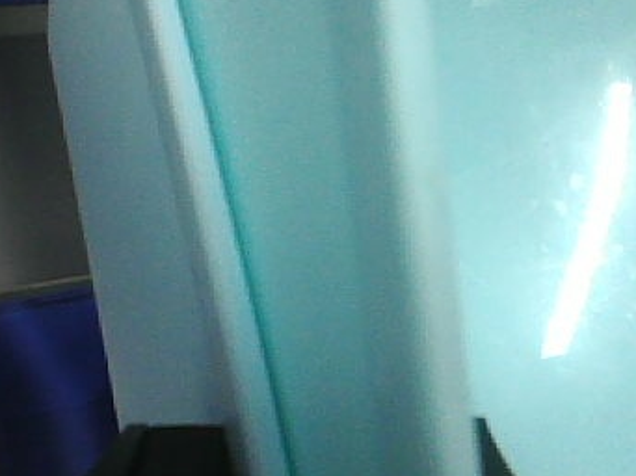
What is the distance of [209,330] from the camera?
106mm

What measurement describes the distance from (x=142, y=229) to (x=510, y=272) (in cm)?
10.1

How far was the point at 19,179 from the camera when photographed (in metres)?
0.527

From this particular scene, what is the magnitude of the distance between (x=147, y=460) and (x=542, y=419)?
0.134 meters

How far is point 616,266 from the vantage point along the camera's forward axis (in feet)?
0.708

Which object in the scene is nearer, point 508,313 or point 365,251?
point 365,251

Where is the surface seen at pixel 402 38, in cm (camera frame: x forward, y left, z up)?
(7.6, -0.7, 1.7)

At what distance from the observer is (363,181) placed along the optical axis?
8.0cm

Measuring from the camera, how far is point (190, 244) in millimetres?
109

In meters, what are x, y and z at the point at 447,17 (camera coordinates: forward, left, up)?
(0.207, -0.029, 0.050)

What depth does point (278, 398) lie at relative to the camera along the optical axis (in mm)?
98

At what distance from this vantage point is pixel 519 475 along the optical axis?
205mm

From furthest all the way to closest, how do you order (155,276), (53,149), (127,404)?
1. (53,149)
2. (127,404)
3. (155,276)

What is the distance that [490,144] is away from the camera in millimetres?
208

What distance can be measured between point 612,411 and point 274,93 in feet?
0.498

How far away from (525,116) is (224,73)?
12.2cm

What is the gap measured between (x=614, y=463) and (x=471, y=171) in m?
0.076

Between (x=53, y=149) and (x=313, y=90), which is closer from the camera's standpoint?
(x=313, y=90)

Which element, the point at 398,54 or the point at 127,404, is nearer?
the point at 398,54

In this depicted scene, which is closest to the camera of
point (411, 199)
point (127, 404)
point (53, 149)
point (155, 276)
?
point (411, 199)

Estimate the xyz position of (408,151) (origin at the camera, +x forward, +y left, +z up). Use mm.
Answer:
(75, -7, 7)

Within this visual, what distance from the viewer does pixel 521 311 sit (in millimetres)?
210
